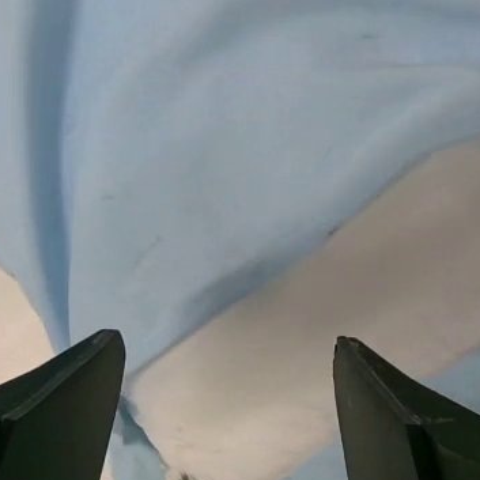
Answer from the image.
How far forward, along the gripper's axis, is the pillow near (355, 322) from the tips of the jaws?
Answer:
2 inches
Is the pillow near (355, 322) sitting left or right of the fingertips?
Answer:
right
